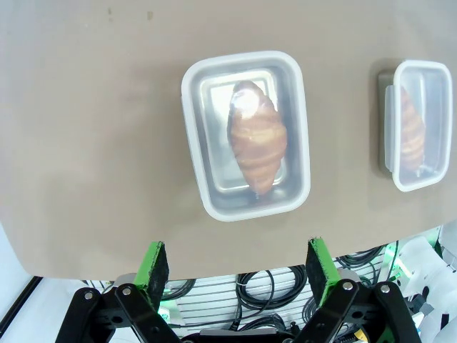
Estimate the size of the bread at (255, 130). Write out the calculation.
True size: about 12.8 cm
Opposite edges: (237, 83), (274, 178)
Size in the image = sqrt((274 - 237)^2 + (178 - 83)^2) = 102 px
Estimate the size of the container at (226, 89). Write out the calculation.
True size: about 19.5 cm
Opposite edges: (236, 54), (260, 216)
Size in the image = sqrt((260 - 236)^2 + (216 - 54)^2) = 164 px
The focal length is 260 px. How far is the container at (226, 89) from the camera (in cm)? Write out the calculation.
Depth = focal length * true size / size in the image = 260 * 19.5 / 164 = 30.9 cm
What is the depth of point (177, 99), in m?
0.320
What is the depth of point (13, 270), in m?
0.785
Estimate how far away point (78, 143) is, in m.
0.328
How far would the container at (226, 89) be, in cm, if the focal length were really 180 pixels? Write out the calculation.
Depth = focal length * true size / size in the image = 180 * 19.5 / 164 = 21.4 cm
